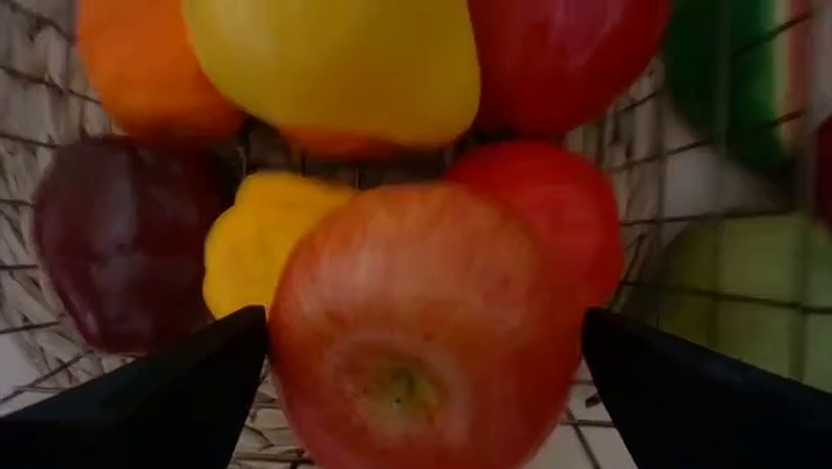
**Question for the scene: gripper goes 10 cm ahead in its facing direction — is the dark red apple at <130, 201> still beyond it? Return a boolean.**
false

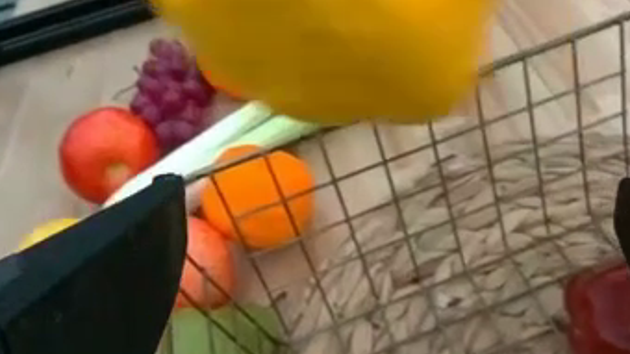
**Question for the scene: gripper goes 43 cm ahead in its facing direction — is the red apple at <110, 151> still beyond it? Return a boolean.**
false

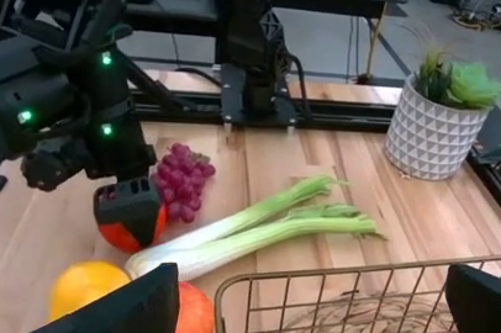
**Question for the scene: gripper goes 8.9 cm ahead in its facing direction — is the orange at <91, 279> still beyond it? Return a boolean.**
true

